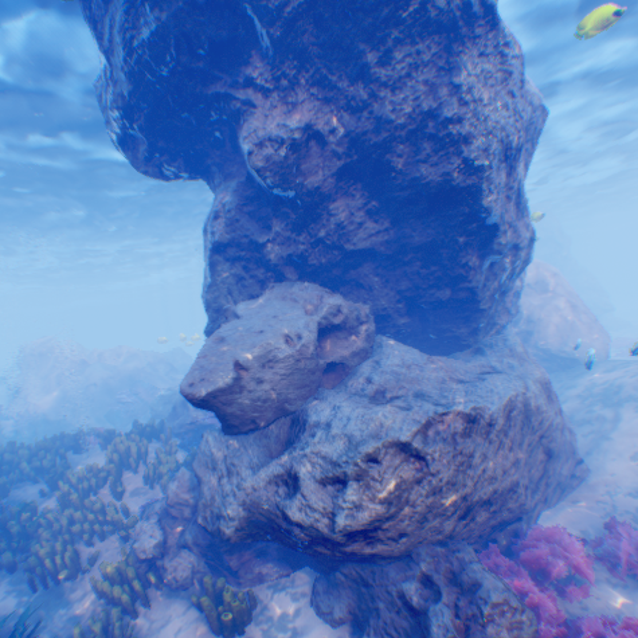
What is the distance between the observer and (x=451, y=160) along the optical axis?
287 inches

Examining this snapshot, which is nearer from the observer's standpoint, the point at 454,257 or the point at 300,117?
the point at 300,117

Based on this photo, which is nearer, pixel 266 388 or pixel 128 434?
pixel 266 388

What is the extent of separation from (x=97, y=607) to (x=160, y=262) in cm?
4457

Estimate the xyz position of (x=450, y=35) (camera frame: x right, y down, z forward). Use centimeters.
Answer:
(200, -429, 709)

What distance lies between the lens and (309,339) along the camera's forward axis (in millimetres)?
7433

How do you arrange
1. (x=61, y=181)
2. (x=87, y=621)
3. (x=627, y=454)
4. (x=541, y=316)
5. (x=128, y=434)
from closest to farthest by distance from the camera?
1. (x=87, y=621)
2. (x=627, y=454)
3. (x=128, y=434)
4. (x=541, y=316)
5. (x=61, y=181)

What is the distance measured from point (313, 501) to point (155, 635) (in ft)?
12.9

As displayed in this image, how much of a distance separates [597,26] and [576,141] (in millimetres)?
22683

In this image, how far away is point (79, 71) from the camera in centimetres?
1298

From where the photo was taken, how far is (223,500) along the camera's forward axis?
613 centimetres

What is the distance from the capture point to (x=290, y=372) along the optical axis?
723 cm

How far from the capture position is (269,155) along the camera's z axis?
23.9ft

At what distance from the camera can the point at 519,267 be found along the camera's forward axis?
10.1 m

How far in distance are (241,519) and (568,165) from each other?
1370 inches

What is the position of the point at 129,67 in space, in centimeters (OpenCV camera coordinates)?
(-313, -409, 738)

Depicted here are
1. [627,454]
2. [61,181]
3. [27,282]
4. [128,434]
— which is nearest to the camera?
[627,454]

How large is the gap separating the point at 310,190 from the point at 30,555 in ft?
29.5

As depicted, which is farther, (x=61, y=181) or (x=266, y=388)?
(x=61, y=181)

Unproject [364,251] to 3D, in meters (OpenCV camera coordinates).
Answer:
(0.89, -1.29, 8.74)

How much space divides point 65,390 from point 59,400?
694mm

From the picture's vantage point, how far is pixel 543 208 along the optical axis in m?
44.3

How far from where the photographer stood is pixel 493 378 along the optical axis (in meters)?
7.83
